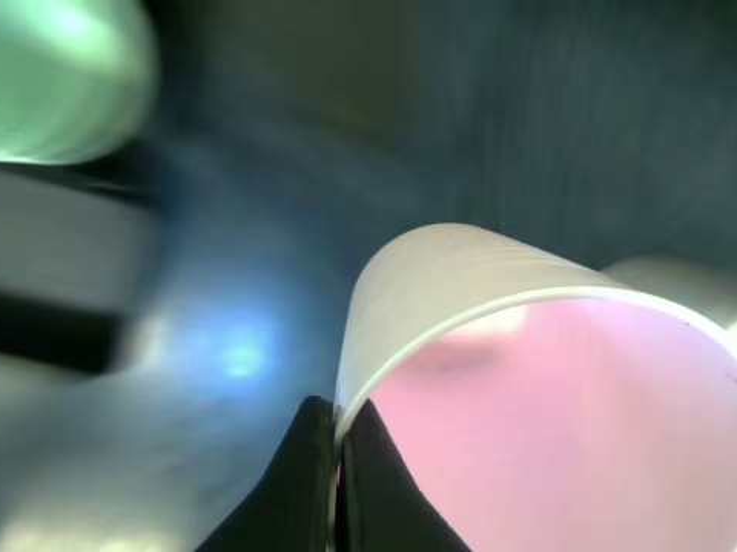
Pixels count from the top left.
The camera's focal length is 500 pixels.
(1) Which is closer: the pink cup at pixel [567, 414], the spot at [452, 88]?
1. the pink cup at pixel [567, 414]
2. the spot at [452, 88]
Solution: 1. the pink cup at pixel [567, 414]
(2) camera to the spot at [723, 433] distance pls
1. 11.5cm
2. 20.0cm
Solution: 1. 11.5cm
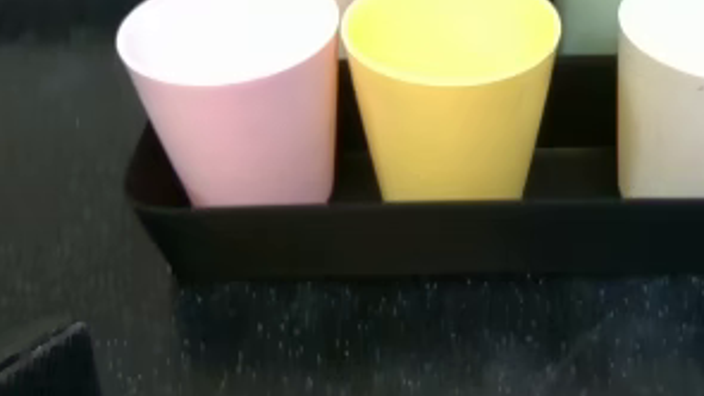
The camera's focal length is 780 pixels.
(3) Which is closer: the spot at [182, 113], the spot at [20, 280]?
1. the spot at [20, 280]
2. the spot at [182, 113]
Solution: 2. the spot at [182, 113]
(4) camera to the tray at pixel [488, 239] distance pls
1. 17.0cm
2. 27.8cm
3. 10.4cm
Solution: 2. 27.8cm
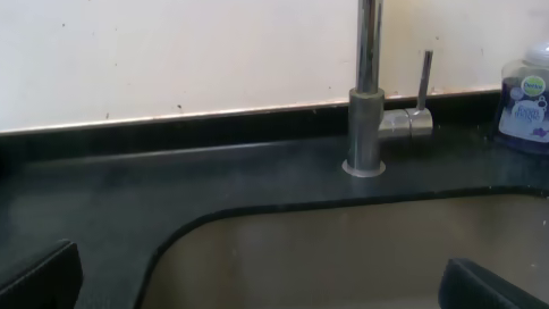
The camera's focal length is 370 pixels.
(5) Which is closer: the faucet at pixel [366, 56], the spot at [227, 42]?
1. the faucet at pixel [366, 56]
2. the spot at [227, 42]
Solution: 1. the faucet at pixel [366, 56]
(6) camera to the spot at [175, 239] distance pls
1. 35.8cm
2. 19.7cm
3. 10.8cm
4. 65.2cm
Solution: 1. 35.8cm
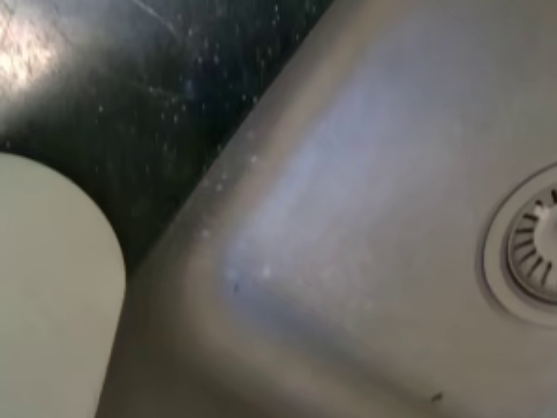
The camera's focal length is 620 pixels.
(7) camera to the sink at pixel [439, 75] distance pls
1. 13.8cm
2. 34.8cm
3. 21.9cm
Solution: 1. 13.8cm
